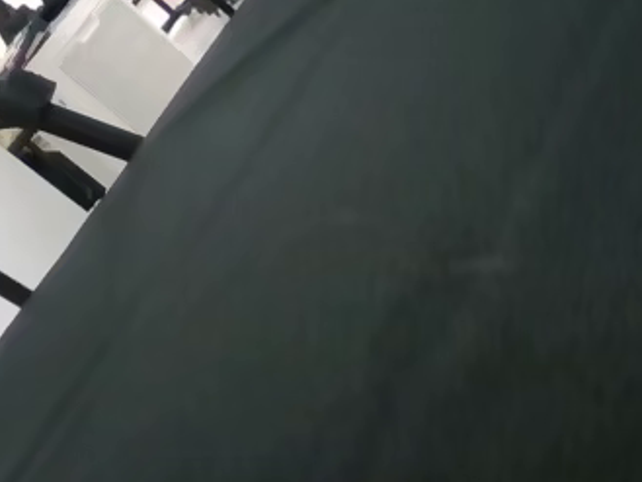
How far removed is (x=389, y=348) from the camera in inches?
10.37

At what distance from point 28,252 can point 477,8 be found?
2.49 metres

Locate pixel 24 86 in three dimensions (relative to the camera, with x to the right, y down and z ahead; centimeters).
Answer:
(-19.8, -10.3, 79.7)

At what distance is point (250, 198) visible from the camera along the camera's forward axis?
1.483 feet

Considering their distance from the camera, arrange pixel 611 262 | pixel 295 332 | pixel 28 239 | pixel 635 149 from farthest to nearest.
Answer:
pixel 28 239 > pixel 295 332 > pixel 635 149 > pixel 611 262

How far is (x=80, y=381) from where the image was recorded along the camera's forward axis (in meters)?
0.47

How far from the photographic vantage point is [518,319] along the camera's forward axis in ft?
0.74

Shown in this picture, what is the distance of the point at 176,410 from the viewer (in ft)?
1.16

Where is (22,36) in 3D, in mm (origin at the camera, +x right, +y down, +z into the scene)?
(-729, -501, 2931)

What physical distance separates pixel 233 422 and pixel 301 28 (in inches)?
12.90

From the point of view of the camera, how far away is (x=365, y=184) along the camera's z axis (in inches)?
13.90

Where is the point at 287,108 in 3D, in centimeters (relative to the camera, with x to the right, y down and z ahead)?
(-1.4, -5.6, 50.6)

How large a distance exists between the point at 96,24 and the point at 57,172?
0.53 m

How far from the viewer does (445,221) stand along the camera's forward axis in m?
0.29

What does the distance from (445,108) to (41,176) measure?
2876 millimetres

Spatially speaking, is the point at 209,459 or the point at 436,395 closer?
the point at 436,395

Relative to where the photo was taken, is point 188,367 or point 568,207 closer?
point 568,207

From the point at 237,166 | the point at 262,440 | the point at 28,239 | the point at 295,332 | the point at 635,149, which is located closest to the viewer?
the point at 635,149

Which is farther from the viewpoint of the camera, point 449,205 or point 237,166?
point 237,166

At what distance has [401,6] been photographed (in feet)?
1.53

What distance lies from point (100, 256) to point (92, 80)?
2.28m

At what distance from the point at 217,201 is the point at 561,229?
269 millimetres

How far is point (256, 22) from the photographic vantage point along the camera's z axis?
0.73 metres
